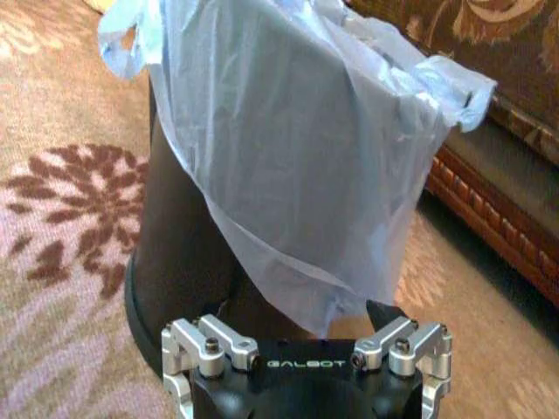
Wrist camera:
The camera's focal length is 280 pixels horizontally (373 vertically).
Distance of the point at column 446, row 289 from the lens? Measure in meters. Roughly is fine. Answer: ~0.61 m
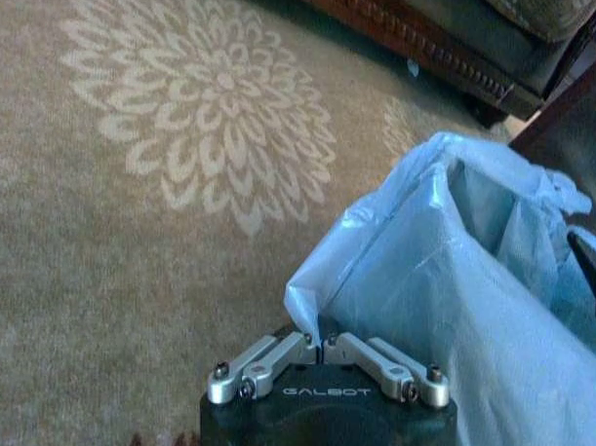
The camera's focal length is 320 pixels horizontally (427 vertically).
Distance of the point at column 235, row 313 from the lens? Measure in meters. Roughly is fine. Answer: ~0.37 m
